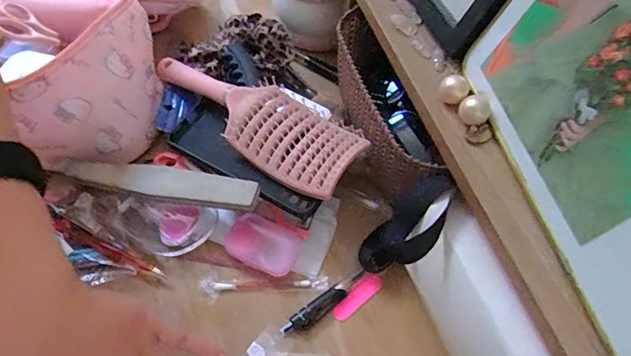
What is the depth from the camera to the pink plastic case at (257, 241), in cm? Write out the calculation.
Opposite edges: (228, 231), (295, 262)
Actual size parallel to the image plane ~ 6.2 cm
Size in pixels = sqrt((295 - 228)**2 + (262 - 231)**2) = 74 px
Focal length ~ 460 px
Depth = focal length * actual size / size in pixels = 460 * 6.2 / 74 = 38.5 cm
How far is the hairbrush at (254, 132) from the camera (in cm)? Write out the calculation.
Opposite edges: (157, 64), (344, 172)
Actual size parallel to the image plane ~ 18.9 cm
Size in pixels = sqrt((344 - 157)**2 + (172 - 64)**2) = 216 px
Depth = focal length * actual size / size in pixels = 460 * 18.9 / 216 = 40.2 cm
